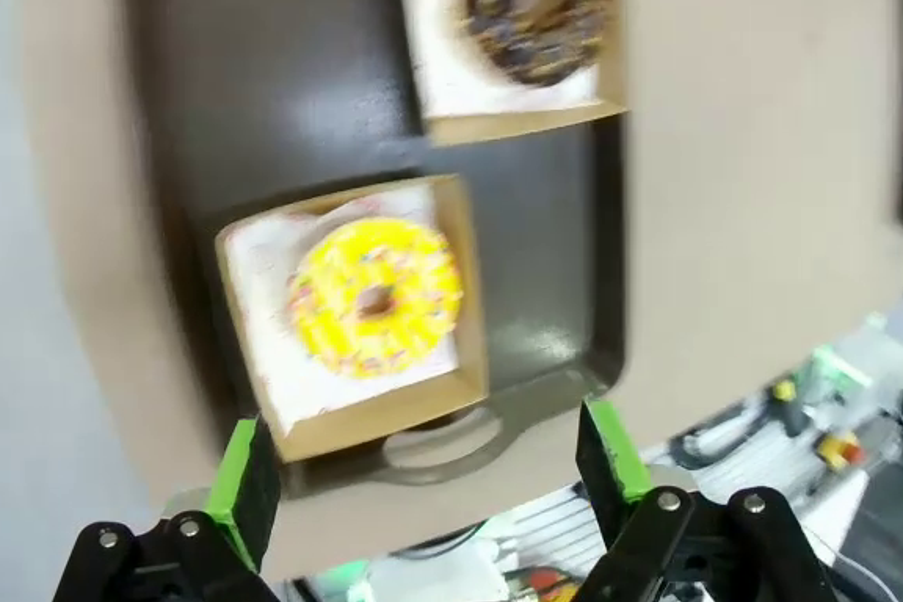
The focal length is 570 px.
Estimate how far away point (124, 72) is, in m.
0.27
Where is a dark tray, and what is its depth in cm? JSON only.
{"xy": [273, 68], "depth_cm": 29.0}
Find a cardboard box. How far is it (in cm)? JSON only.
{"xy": [420, 403], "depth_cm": 34.7}
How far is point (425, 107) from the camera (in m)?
0.32
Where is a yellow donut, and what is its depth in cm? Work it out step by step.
Location: (375, 293)
Edge pixels: (300, 334), (451, 258)
Span in the image = √((451 − 300)² + (334 − 258)²) = 169 px
True span ≈ 9.3 cm
Depth = focal length × true span / span in the image = 570 × 9.3 / 169 = 31.4 cm
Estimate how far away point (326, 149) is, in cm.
31.2
